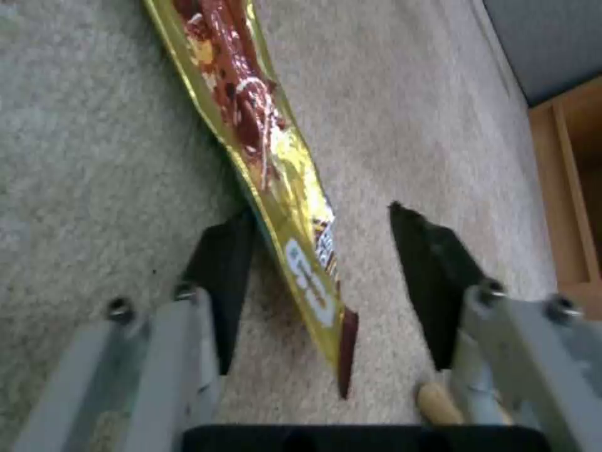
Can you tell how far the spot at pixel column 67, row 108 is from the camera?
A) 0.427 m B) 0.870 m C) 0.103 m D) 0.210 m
C) 0.103 m
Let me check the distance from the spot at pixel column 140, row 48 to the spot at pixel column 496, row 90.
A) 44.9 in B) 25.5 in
B) 25.5 in
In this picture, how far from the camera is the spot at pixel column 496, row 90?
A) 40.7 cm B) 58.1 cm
B) 58.1 cm
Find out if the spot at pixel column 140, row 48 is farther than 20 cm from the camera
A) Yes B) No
B) No
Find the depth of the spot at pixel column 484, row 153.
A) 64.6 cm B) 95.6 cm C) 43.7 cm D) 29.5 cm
C) 43.7 cm
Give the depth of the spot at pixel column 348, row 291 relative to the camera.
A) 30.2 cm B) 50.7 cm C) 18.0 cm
C) 18.0 cm
